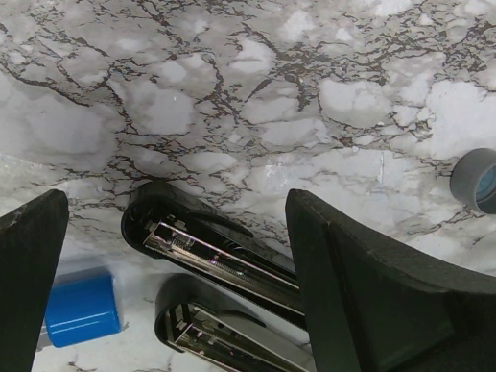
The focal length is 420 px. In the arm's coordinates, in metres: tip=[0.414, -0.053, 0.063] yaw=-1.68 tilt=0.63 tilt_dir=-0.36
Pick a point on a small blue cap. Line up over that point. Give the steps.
Small blue cap: pixel (80, 313)
Spot straight below the gripper: (163, 160)
Error right in the picture ≈ -0.040 m
Error up in the picture ≈ -0.063 m
Picture right, in the arm's axes = (cos(yaw), sin(yaw)) = (cos(-1.68), sin(-1.68)) = (-0.109, -0.994)
Picture up, in the arm's axes = (-sin(yaw), cos(yaw)) = (0.994, -0.109)
Move = error right · picture right + error up · picture up = -0.040 · (-0.109, -0.994) + (-0.063) · (0.994, -0.109) = (-0.058, 0.047) m
New position = tip + move = (0.414, -0.053) + (-0.058, 0.047) = (0.356, -0.006) m
Length of the move = √((-0.058)² + 0.047²) = 0.075 m
Lined up to begin with (within 0.02 m)? 0.075 ≥ 0.02, so no
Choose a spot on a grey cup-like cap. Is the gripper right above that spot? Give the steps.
Grey cup-like cap: pixel (489, 175)
Spot straight below the gripper: (163, 160)
Error right in the picture ≈ 0.179 m
Error up in the picture ≈ -0.017 m
Picture right, in the arm's axes = (cos(yaw), sin(yaw)) = (cos(-1.68), sin(-1.68)) = (-0.109, -0.994)
Picture up, in the arm's axes = (-sin(yaw), cos(yaw)) = (0.994, -0.109)
Move = error right · picture right + error up · picture up = 0.179 · (-0.109, -0.994) + (-0.017) · (0.994, -0.109) = (-0.036, -0.176) m
New position = tip + move = (0.414, -0.053) + (-0.036, -0.176) = (0.378, -0.229) m
Length of the move = √((-0.036)² + (-0.176)²) = 0.180 m
Lined up (within 0.02 m)? 0.180 ≥ 0.02, so no
